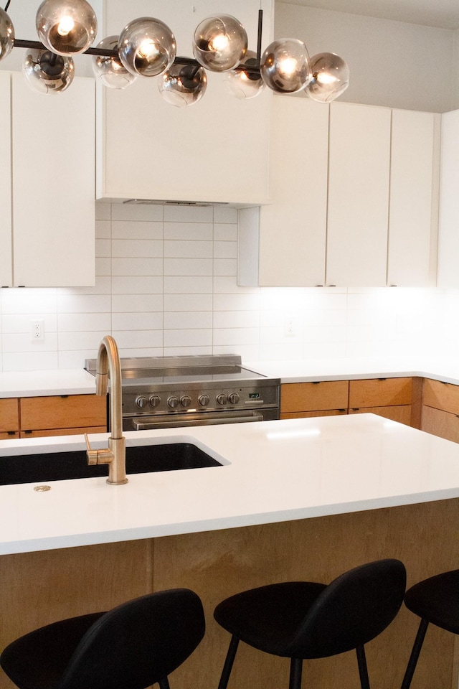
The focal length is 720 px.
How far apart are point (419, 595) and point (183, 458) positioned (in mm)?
921

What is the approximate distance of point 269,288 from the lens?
15.4 feet

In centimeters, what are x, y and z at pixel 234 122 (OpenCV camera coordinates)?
(3, -124, 401)

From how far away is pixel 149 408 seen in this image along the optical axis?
3844 millimetres

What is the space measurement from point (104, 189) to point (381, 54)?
7.53 feet

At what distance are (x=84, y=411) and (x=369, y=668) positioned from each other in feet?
6.27

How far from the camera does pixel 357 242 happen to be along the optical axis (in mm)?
4480

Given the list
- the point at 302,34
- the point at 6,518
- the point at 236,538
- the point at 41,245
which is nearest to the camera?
the point at 6,518

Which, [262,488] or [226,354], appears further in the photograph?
[226,354]

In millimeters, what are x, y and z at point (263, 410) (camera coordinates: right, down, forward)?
(192, 371, 4070)

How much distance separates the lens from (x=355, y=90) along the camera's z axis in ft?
15.8

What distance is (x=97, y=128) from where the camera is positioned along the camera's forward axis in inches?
152

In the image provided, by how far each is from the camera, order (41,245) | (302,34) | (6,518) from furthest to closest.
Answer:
1. (302,34)
2. (41,245)
3. (6,518)

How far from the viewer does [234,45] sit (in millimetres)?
1880

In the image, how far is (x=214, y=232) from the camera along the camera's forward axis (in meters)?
4.55

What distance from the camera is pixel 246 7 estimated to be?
396 cm

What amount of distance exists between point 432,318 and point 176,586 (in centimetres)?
361

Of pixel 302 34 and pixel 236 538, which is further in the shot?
pixel 302 34

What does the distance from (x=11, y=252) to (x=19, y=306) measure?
45cm

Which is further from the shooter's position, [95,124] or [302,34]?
[302,34]

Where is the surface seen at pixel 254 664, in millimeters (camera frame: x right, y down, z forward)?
(78, 1006, 2264)

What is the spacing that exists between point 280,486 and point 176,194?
2.29m

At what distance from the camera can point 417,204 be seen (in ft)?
15.3
